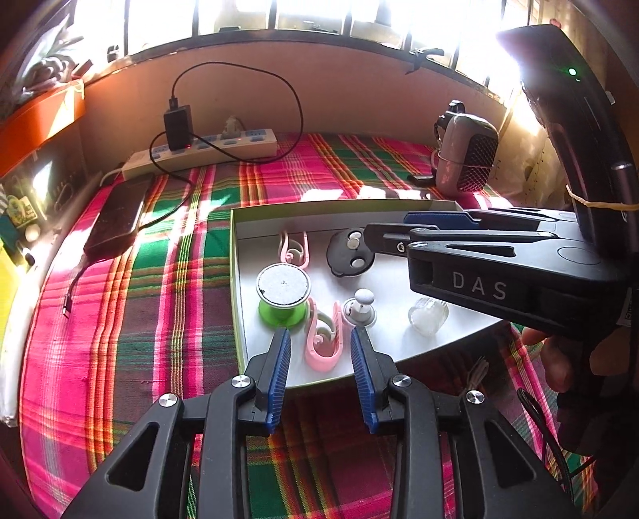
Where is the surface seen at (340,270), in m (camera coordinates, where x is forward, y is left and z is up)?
(0.192, -0.017, 0.001)

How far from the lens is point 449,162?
0.29m

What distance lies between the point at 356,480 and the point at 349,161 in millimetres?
397

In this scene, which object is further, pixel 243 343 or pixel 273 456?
pixel 243 343

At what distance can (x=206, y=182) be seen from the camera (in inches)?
11.22

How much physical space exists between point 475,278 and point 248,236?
18.9 centimetres

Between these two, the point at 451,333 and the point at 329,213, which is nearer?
the point at 451,333

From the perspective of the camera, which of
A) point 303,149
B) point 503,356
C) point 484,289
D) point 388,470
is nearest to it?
point 484,289

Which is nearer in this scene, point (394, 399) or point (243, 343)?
point (394, 399)

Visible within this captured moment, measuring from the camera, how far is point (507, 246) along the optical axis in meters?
0.06

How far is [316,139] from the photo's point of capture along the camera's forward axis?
420 millimetres

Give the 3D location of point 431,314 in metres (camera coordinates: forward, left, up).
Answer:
(0.158, -0.078, -0.030)

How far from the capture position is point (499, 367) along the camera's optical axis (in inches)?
6.18

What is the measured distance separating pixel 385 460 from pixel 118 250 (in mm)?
294

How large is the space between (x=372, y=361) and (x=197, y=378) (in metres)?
0.11

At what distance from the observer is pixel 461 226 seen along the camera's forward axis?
13.7 cm

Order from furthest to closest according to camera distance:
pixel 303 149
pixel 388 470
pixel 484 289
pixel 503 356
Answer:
pixel 303 149
pixel 503 356
pixel 388 470
pixel 484 289

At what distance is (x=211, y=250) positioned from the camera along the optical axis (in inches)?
8.07

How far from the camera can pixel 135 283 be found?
0.17 meters

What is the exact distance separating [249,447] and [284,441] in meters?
0.02

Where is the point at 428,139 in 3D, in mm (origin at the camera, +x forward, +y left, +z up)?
(508, -272, 328)

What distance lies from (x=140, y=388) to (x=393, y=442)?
0.17 m

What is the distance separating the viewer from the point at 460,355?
16.3cm
